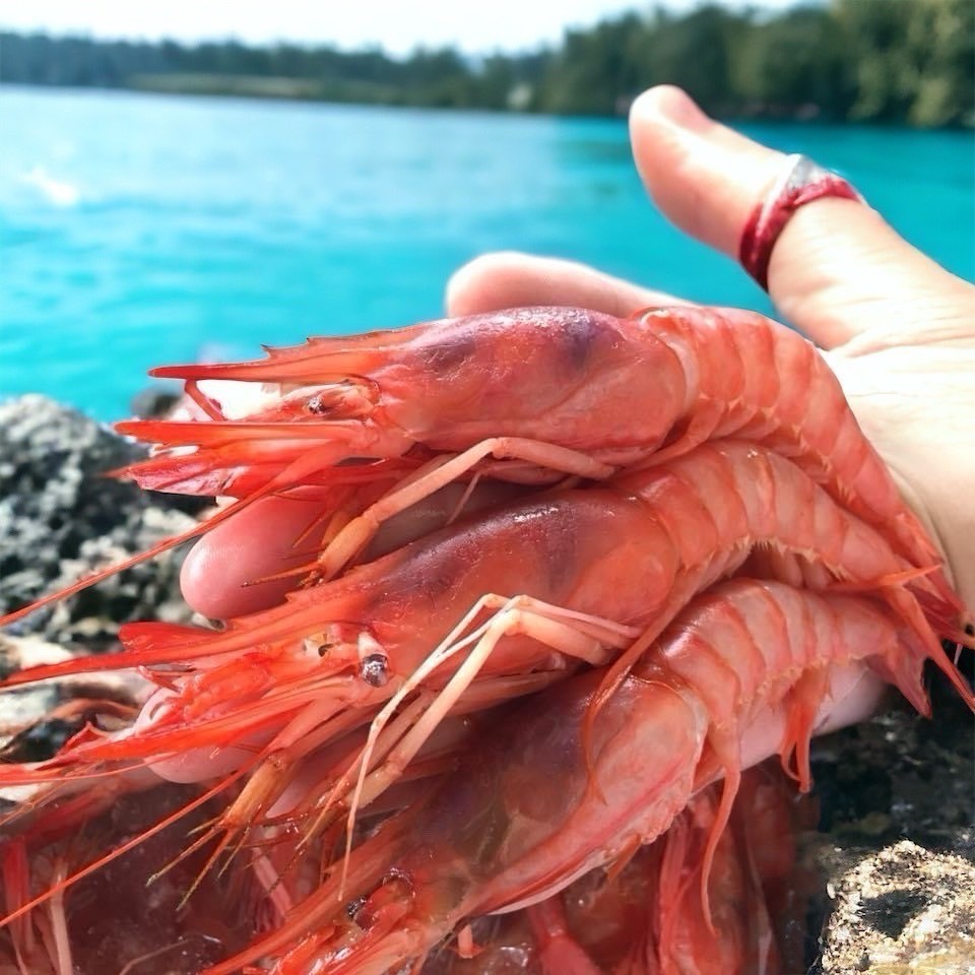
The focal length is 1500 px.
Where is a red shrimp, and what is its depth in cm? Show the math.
Pixel: (527, 409)
Opposite edges: (119, 428), (844, 409)
Span in pixels = sqrt((844 - 119)^2 + (428 - 409)^2) = 725 px
True span: about 13.5 cm
Distance from the camera = focal length * true span / span in pixels = 1500 * 13.5 / 725 = 27.9 cm
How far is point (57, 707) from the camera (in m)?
0.321
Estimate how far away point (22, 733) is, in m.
0.315
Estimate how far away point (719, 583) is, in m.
0.305
